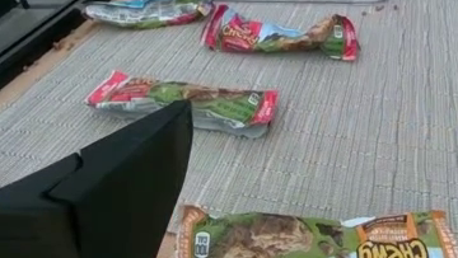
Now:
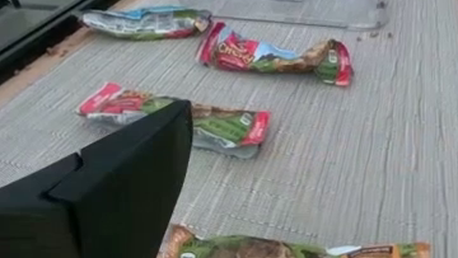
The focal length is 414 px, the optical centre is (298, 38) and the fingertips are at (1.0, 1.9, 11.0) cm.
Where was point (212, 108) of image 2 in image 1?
[220, 89]
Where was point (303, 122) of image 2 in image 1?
[312, 99]
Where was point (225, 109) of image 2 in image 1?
[233, 91]
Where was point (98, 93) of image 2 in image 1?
[106, 83]
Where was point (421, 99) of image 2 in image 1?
[430, 69]
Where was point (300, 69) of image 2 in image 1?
[306, 46]
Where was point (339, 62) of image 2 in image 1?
[344, 37]
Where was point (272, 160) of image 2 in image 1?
[283, 138]
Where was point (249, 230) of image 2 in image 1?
[263, 207]
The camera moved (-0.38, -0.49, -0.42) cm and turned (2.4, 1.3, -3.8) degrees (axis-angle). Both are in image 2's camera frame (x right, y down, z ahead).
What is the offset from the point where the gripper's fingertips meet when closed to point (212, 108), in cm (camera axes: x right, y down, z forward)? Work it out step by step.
Match in image 1: (220, 89)
Lens distortion: small
Without the rotation = (220, 89) rotated by (-2.4, -1.3, 3.8) degrees = (206, 101)
Parallax in y = 101 − 108 = -7 px, too small to triangulate
Depth ≈ 29.1 cm
Right of the camera = (x − centre x) × depth ÷ focal length = (212 − 298) × 29.1 ÷ 414 = -6.0 cm
Down from the camera = (y − centre y) × depth ÷ focal length = (108 − 38) × 29.1 ÷ 414 = 4.9 cm
Offset = (right, down, depth) − fingertips = (-6.0, 4.9, 29.1) − (1.0, 1.9, 11.0) = (-7.0, 3.0, 18.1) cm
Between the fingers? no
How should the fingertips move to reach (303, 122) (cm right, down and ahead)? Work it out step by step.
Match in image 1: (312, 99)
Lens distortion: small
Without the rotation = (312, 99) rotated by (-2.4, -1.3, 3.8) degrees = (298, 117)
Parallax in x = 298 − 303 = -5 px, too small to triangulate
Depth ≈ 31.1 cm
Right of the camera = (x − centre x) × depth ÷ focal length = (303 − 298) × 31.1 ÷ 414 = 0.4 cm
Down from the camera = (y − centre y) × depth ÷ focal length = (122 − 38) × 31.1 ÷ 414 = 6.3 cm
Offset = (right, down, depth) − fingertips = (0.4, 6.3, 31.1) − (1.0, 1.9, 11.0) = (-0.6, 4.4, 20.1) cm
Between the fingers? no
